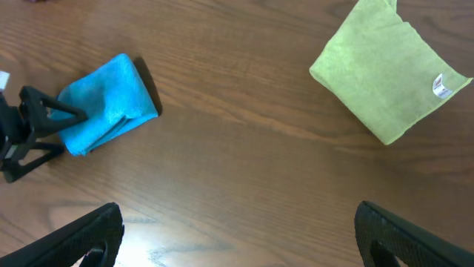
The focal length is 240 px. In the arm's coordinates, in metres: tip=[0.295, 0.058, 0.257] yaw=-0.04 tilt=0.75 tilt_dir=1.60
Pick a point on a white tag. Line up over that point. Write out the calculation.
White tag: at (441, 91)
Spot straight below the gripper: (246, 215)
Offset right in the image ≈ 0.310 m
Offset up in the image ≈ 0.186 m
Image right, in the arm's axes = (cos(yaw), sin(yaw)) = (cos(-0.04), sin(-0.04)) = (0.999, -0.040)
Image up, in the arm's axes = (-sin(yaw), cos(yaw)) = (0.040, 0.999)
Move = offset right × image right + offset up × image up = 0.310 × (0.999, -0.040) + 0.186 × (0.040, 0.999) = (0.317, 0.173) m
Goal = tip + move = (0.295, 0.058) + (0.317, 0.173) = (0.612, 0.231) m
Distance to move = √(0.317² + 0.173²) = 0.361 m
Lined up before the move (within 0.02 m)? 0.361 ≥ 0.02, so no
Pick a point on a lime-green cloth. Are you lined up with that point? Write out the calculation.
Lime-green cloth: at (378, 66)
Spot straight below the gripper: (246, 215)
Offset right in the image ≈ 0.216 m
Offset up in the image ≈ 0.229 m
Image right, in the arm's axes = (cos(yaw), sin(yaw)) = (cos(-0.04), sin(-0.04)) = (0.999, -0.040)
Image up, in the arm's axes = (-sin(yaw), cos(yaw)) = (0.040, 0.999)
Move = offset right × image right + offset up × image up = 0.216 × (0.999, -0.040) + 0.229 × (0.040, 0.999) = (0.225, 0.220) m
Goal = tip + move = (0.295, 0.058) + (0.225, 0.220) = (0.520, 0.278) m
Distance to move = √(0.225² + 0.220²) = 0.315 m
Lined up (within 0.02 m)? 0.315 ≥ 0.02, so no
